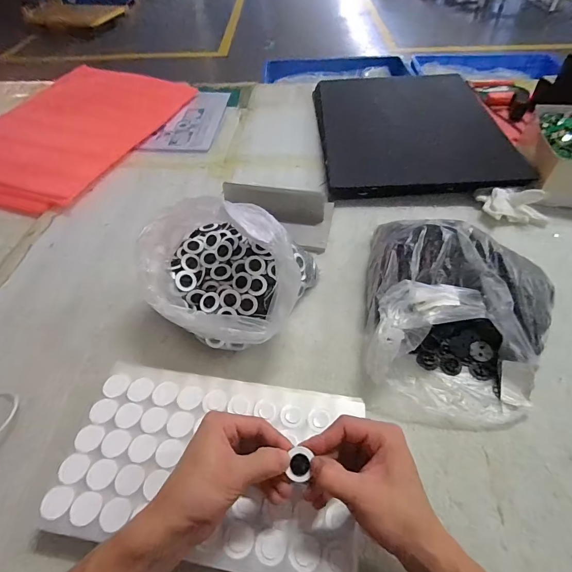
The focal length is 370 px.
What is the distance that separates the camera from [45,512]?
1.096 ft

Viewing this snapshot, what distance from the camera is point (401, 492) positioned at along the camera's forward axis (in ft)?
0.904

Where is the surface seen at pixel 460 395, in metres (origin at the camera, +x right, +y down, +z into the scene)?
(0.207, 0.130, 0.431)

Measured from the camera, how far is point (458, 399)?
0.427 m

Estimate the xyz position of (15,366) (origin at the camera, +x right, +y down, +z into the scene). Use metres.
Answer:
(-0.345, 0.102, 0.473)

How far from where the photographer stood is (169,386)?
413 mm

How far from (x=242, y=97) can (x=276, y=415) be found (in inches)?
34.23

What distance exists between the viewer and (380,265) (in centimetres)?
49.5

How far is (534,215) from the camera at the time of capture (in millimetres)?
620

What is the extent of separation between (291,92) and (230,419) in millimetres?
897

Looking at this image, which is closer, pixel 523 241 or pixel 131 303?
pixel 131 303

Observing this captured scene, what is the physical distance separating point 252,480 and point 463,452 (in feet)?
0.811

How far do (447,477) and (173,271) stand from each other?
39.4cm

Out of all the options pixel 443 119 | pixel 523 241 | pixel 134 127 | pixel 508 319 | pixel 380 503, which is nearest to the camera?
pixel 380 503

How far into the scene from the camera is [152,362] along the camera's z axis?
47.6 cm

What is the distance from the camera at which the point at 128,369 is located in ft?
1.407

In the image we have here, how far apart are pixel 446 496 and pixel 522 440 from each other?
0.112 metres

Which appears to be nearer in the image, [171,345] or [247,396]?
[247,396]

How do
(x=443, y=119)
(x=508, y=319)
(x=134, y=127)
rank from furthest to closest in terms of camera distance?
(x=134, y=127)
(x=443, y=119)
(x=508, y=319)

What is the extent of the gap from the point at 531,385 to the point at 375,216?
1.147 feet

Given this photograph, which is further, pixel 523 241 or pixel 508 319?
pixel 523 241

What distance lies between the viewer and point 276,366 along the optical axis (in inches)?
18.64

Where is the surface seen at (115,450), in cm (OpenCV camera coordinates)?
(-17.1, 16.5, 37.1)
